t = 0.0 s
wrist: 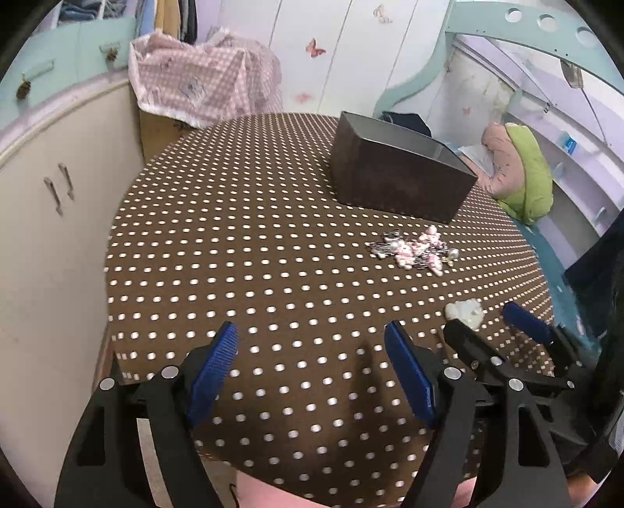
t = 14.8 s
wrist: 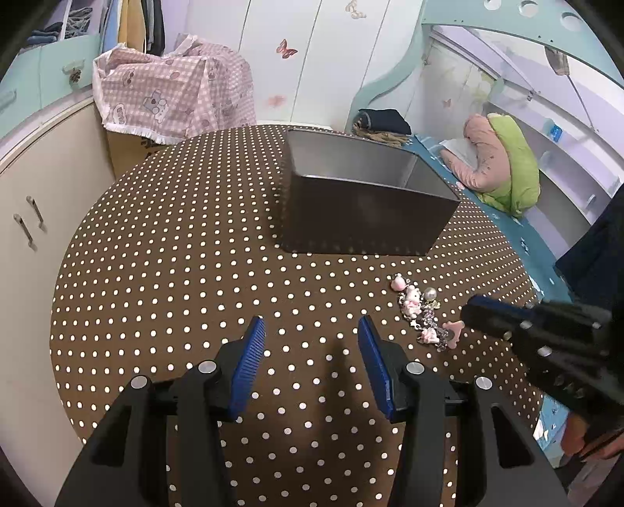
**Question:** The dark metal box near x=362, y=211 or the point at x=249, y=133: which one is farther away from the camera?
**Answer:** point at x=249, y=133

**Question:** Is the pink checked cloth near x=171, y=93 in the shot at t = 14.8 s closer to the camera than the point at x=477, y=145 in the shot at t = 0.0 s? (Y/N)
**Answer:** Y

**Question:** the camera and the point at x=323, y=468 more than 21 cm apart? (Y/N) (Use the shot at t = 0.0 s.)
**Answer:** N

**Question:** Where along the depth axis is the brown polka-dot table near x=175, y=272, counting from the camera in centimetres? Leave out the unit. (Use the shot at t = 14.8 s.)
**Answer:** 15.7

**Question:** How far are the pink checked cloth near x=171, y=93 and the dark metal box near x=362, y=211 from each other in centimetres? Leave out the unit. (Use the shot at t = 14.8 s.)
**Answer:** 78.9

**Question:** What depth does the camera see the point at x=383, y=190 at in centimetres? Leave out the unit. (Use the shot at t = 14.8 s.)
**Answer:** 15.6

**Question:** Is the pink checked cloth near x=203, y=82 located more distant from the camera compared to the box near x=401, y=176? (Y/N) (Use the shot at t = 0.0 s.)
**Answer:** Y

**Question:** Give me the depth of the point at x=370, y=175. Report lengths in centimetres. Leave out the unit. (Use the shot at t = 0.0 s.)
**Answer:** 20.0

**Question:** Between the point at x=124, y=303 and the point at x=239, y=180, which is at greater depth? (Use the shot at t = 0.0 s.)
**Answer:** point at x=239, y=180

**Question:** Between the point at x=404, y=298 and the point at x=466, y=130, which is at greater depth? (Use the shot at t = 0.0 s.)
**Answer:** point at x=466, y=130

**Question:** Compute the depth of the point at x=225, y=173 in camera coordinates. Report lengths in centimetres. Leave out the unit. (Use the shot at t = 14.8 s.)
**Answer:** 25.4

